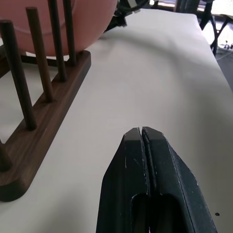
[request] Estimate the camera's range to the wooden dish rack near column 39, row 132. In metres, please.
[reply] From the viewpoint of this photo, the wooden dish rack near column 39, row 132 is 0.15 metres away.
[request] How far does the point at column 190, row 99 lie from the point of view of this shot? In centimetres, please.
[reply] In this image, the depth of the point at column 190, row 99 is roughly 23 centimetres.
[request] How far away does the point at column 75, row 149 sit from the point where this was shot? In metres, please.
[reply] Along the camera's viewing axis, the point at column 75, row 149 is 0.17 metres out.
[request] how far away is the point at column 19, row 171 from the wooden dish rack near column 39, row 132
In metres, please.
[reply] The Euclidean distance from the wooden dish rack near column 39, row 132 to the point at column 19, row 171 measures 0.03 metres.
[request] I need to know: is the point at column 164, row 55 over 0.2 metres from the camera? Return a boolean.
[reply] true
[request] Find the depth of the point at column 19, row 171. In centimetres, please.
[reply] The estimated depth of the point at column 19, row 171 from the camera is 12 centimetres.
